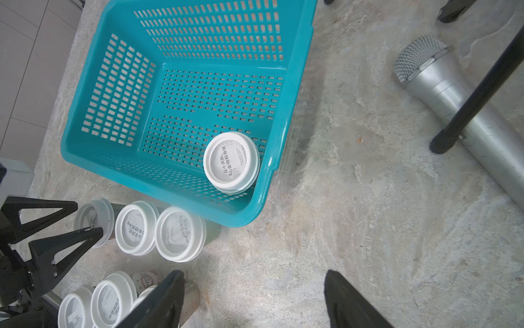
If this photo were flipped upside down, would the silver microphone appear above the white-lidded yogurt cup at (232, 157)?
No
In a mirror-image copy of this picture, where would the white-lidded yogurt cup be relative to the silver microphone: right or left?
Right
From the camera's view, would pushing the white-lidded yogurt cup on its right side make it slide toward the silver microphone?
No
